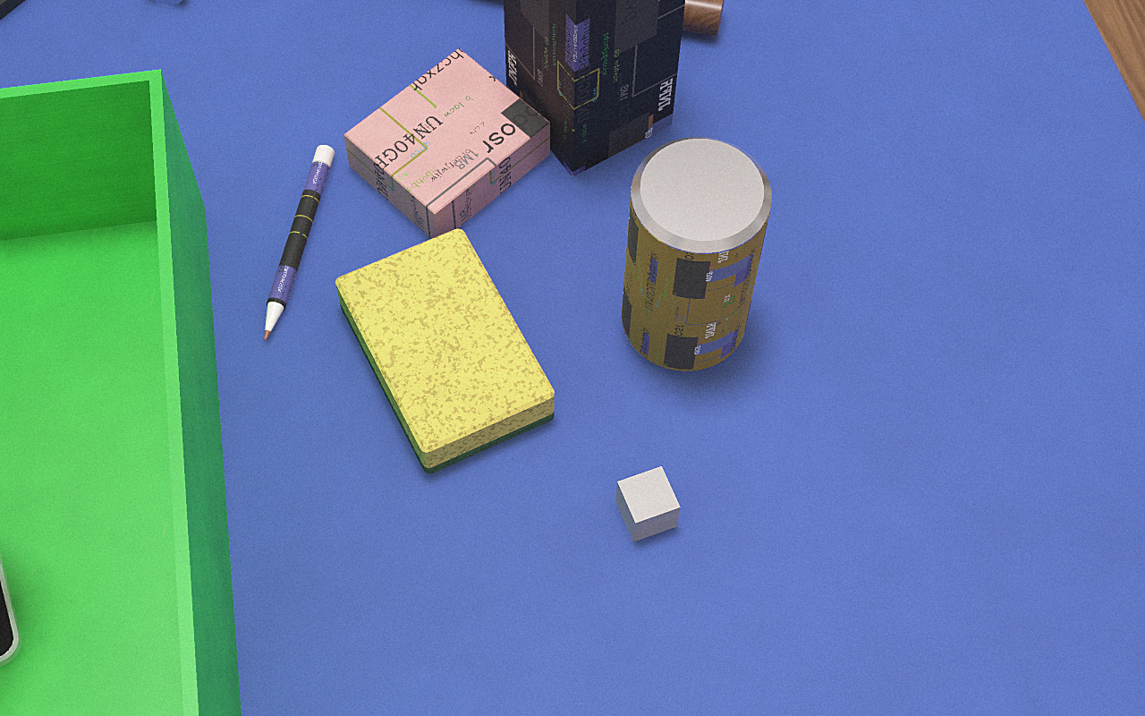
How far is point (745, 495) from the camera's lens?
830mm

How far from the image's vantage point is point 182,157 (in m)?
0.843

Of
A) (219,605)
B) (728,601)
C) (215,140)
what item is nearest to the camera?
(219,605)

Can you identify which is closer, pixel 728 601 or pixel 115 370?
pixel 728 601

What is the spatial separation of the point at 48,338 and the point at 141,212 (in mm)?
85

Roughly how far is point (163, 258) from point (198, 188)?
0.145m

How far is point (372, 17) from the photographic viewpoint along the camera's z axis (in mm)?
977

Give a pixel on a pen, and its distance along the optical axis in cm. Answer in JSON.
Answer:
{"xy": [298, 235], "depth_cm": 89.0}

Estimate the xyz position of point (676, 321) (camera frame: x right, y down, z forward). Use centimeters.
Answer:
(5.1, -1.8, 81.7)

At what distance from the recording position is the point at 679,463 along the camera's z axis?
0.839m

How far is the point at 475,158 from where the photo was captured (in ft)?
2.923

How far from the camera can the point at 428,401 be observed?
2.698 feet

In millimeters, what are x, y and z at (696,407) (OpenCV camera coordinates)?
(64, 26, 854)

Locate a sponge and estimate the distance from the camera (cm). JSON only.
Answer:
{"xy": [445, 350], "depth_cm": 83.7}

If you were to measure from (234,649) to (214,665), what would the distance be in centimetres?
7.2

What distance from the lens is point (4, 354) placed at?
860 mm

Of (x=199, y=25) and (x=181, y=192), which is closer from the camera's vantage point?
(x=181, y=192)

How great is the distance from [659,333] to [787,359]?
3.12 inches

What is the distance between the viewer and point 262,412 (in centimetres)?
84.9
